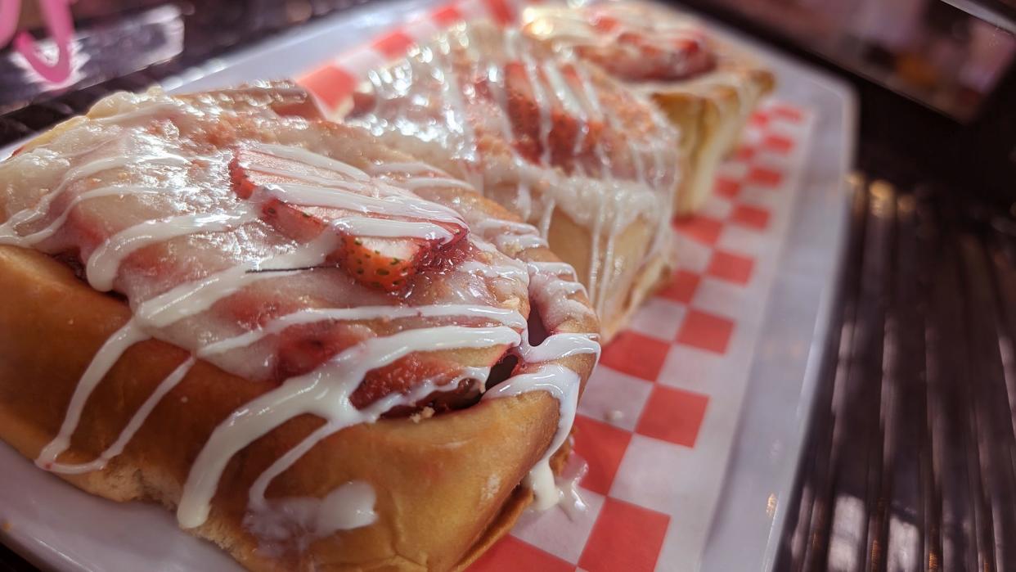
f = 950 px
What's the straight distance from the strawberry slice with seeds at pixel (319, 219) over to the soft bread roll at pixel (541, 150)?
A: 0.05 meters B: 0.07 meters
B
I want to know how far the strawberry slice with seeds at pixel (319, 219) is from the camera.
A: 0.15 meters B: 0.30 meters
A
Distance of the soft bread roll at pixel (541, 150) from the lens?
A: 0.40 meters B: 0.21 meters C: 0.05 meters D: 0.11 meters
B
